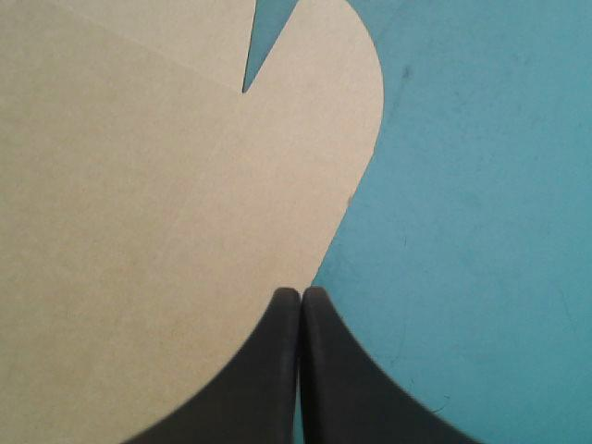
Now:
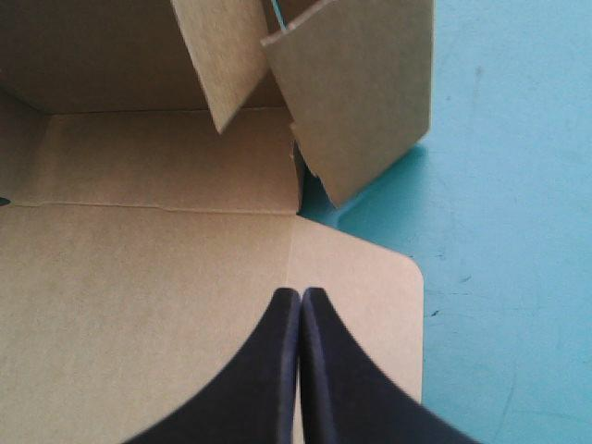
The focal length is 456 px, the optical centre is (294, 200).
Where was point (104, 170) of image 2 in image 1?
out of view
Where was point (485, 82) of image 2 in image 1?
[404, 92]
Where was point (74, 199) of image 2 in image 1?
out of view
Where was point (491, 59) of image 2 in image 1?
[417, 62]
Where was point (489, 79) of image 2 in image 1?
[410, 89]
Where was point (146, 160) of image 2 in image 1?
out of view
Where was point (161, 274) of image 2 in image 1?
out of view
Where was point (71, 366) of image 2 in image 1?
out of view
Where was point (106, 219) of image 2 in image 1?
out of view
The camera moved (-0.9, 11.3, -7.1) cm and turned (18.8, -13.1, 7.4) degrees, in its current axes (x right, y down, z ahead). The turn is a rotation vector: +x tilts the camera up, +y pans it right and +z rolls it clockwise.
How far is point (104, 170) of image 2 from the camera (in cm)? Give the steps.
Same point in image 1: out of view, so can't triangulate
Estimated depth ≈ 42.2 cm
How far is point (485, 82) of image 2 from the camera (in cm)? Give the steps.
Same point in image 1: (404, 92)
Lens distortion: small
Corrected for the turn = (404, 92) rotated by (-18.8, 13.1, -7.4) degrees = (512, 220)
Shift in y = 220 - 82 = 138 px
Pixels from centre = 220 - 200 = 20 px
Depth = (focal length · move down - pixels from centre · move ahead) / shift = (456 · 11.3 - 20 · (-7.1)) / 138 = (5152.8 - (-142)) / 138 = 5294.8 / 138 = 38.4 cm
